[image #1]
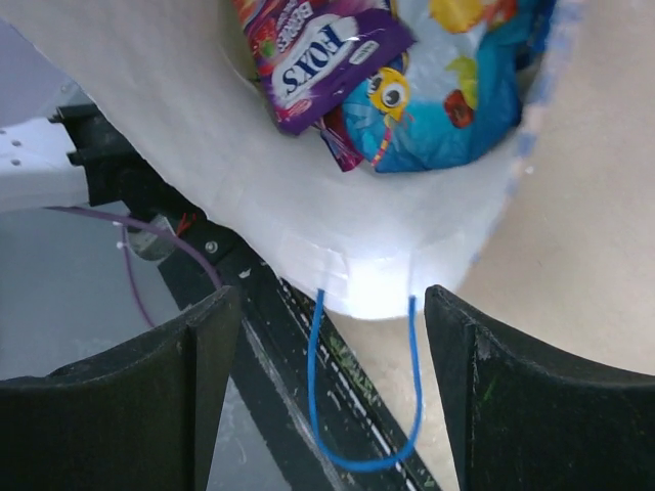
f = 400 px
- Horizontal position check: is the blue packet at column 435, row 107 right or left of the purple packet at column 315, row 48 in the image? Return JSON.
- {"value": "right"}
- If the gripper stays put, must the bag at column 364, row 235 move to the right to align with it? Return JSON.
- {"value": false}
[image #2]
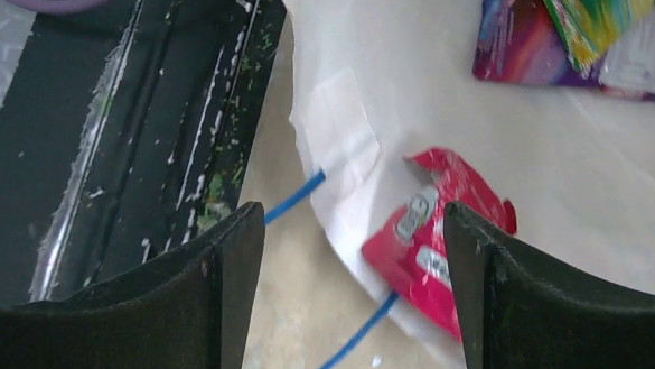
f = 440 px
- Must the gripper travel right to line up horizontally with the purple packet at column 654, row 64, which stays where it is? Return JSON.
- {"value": true}
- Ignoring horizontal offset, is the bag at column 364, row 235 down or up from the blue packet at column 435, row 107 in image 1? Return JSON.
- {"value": "down"}
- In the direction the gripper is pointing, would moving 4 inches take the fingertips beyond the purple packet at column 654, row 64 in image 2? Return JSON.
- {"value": false}
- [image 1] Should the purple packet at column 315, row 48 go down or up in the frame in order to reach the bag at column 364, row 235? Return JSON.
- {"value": "down"}
